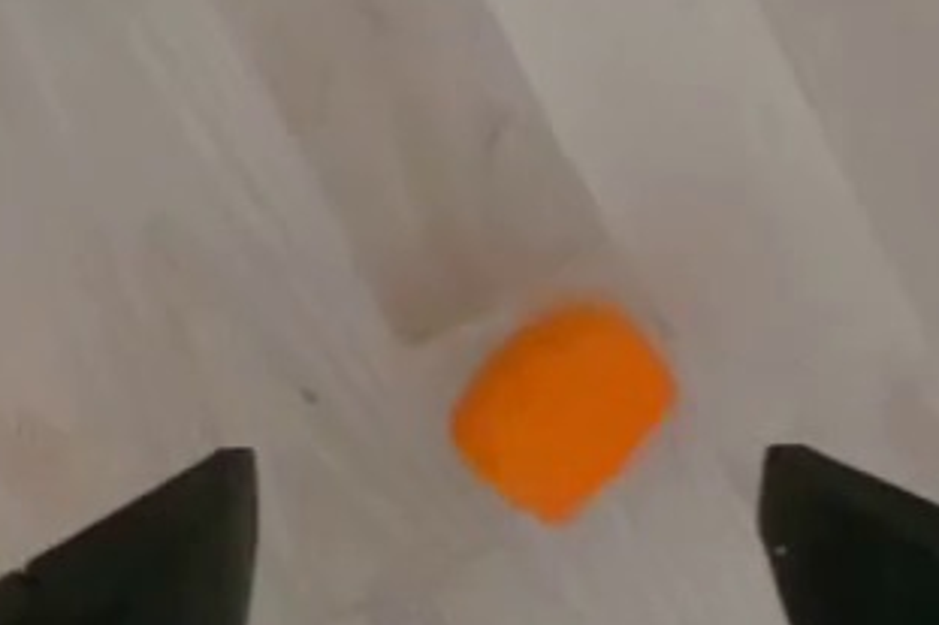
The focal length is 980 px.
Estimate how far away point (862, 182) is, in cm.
19.3
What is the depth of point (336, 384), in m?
0.208
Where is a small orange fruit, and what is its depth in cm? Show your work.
Pixel: (572, 394)
Opposite edges: (486, 483), (639, 329)
Size in the image = √((639 - 486)² + (483 - 329)²) = 217 px
True size ≈ 4.0 cm
Distance = focal length × true size / size in the image = 980 × 4.0 / 217 = 18.1 cm
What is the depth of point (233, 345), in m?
0.209
